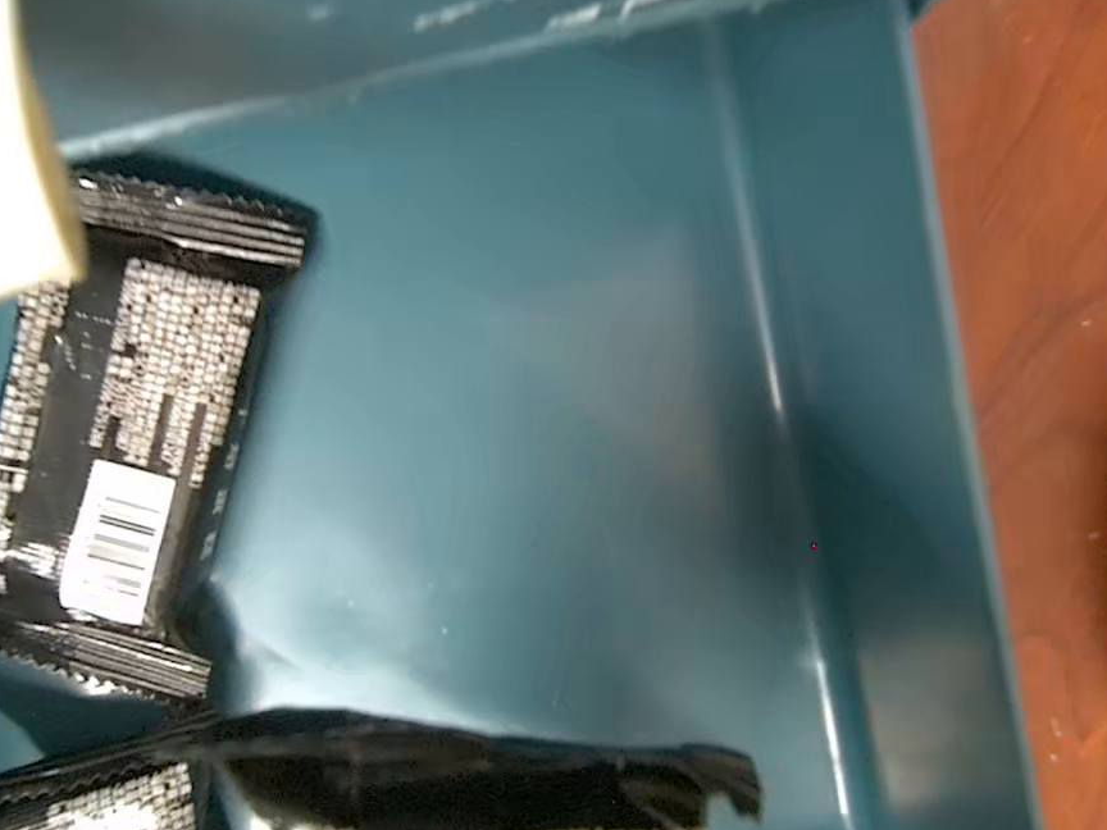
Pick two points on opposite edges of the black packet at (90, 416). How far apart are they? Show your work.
True size ~ 4.4 cm
Edge pixels: (1, 396), (238, 451)
Size in the image = sqrt((238 - 1)**2 + (451 - 396)**2) = 243 px
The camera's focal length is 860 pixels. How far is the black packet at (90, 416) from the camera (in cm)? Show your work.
Depth = focal length * true size / size in the image = 860 * 4.4 / 243 = 15.6 cm
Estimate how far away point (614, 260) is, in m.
0.166
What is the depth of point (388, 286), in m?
0.168
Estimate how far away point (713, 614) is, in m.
0.167
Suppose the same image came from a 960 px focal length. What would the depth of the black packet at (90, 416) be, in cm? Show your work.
Depth = focal length * true size / size in the image = 960 * 4.4 / 243 = 17.4 cm
